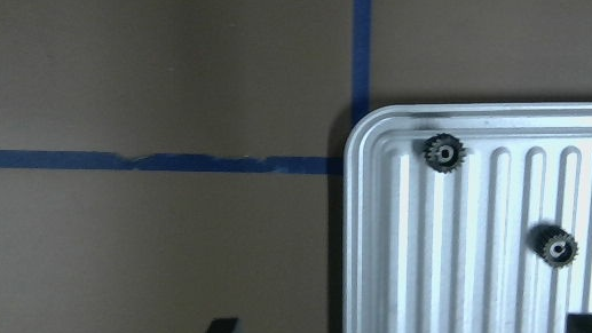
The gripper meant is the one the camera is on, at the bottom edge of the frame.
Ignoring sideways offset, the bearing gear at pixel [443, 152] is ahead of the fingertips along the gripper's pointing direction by 13.4 centimetres.
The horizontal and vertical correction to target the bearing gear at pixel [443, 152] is 3.2 centimetres right and 3.6 centimetres up.
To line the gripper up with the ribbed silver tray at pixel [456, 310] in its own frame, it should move 4.3 centimetres right and 6.0 centimetres down.
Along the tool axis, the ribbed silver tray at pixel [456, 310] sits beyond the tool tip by 14.9 centimetres.
